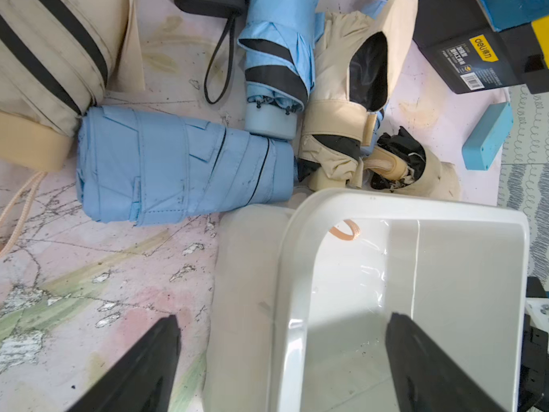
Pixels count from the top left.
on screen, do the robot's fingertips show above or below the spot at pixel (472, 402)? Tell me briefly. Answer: The robot's fingertips appear above the spot at pixel (472, 402) in the frame.
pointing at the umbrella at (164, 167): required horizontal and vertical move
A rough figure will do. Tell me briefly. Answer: About 77mm to the left and 14mm up.
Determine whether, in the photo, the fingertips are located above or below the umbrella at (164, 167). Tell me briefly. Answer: In the photo, the fingertips are below the umbrella at (164, 167).
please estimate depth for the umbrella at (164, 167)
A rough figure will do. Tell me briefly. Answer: Somewhere near 177mm.
